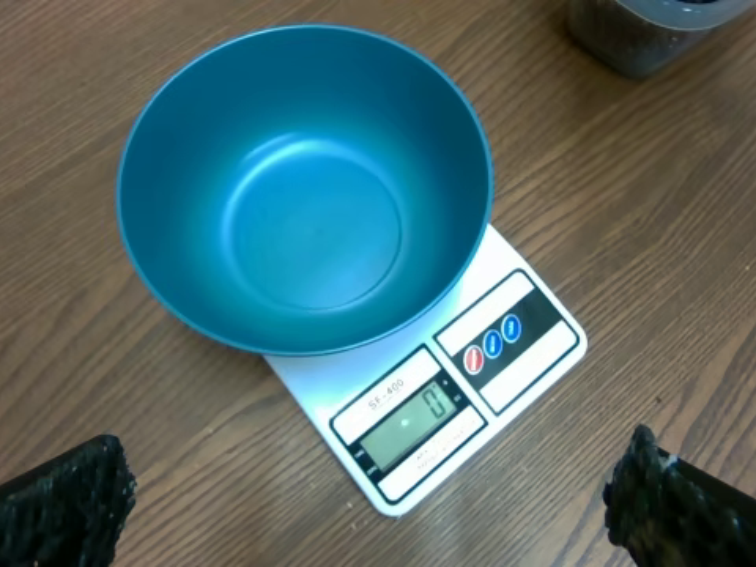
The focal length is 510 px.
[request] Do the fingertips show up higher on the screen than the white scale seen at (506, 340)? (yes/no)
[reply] No.
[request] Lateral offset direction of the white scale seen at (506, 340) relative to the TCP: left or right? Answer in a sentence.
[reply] Horizontally, the white scale seen at (506, 340) is offset from the gripper to the right.
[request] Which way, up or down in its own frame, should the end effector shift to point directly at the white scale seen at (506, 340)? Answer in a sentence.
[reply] In the gripper's frame, the vertical direction toward the white scale seen at (506, 340) is down.
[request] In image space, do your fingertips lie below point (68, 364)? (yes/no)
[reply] Yes.
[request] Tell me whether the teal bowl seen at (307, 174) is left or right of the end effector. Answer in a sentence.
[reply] Aligning the TCP with the teal bowl seen at (307, 174) requires a shift to the left.
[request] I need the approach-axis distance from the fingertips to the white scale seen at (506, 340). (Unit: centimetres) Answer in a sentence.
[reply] For the fingertips to be even with the white scale seen at (506, 340), the arm must advance 17.4 cm.
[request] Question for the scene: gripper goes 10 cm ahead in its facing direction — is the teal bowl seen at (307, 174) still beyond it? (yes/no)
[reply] Yes.
